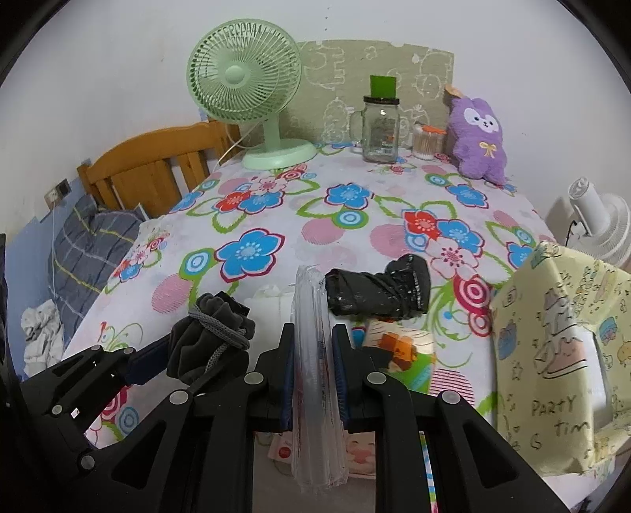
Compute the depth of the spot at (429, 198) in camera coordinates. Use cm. Around 34.6 centimeters.
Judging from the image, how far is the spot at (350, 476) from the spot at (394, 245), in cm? Around 23.6 centimeters.
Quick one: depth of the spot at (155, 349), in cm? Around 11.5 centimeters.
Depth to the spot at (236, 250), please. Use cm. Around 28.7 centimeters.
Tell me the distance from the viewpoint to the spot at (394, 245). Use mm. Around 272 millimeters.
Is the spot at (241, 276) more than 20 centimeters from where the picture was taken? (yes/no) Yes.
